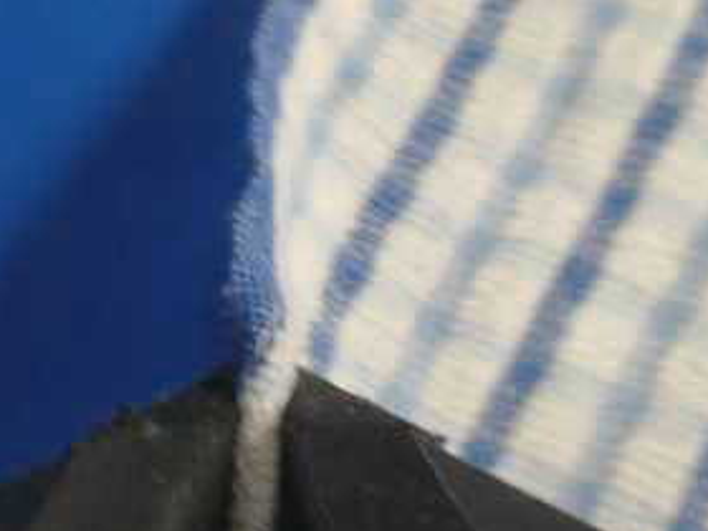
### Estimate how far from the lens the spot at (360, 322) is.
around 7.5 inches

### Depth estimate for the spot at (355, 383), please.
around 7.4 inches

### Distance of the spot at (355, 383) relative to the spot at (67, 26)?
around 2.4 inches

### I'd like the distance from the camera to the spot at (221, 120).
around 8.1 inches

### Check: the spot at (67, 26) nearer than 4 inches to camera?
no

